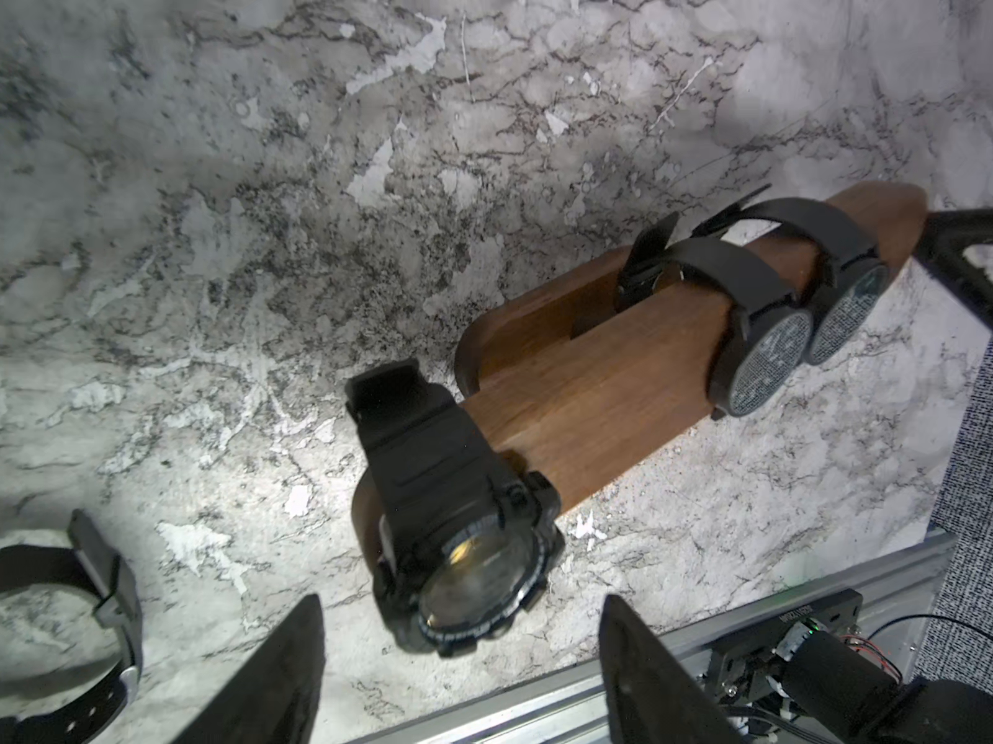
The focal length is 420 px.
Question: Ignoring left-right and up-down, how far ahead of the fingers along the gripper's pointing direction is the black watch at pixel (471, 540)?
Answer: 0.006 m

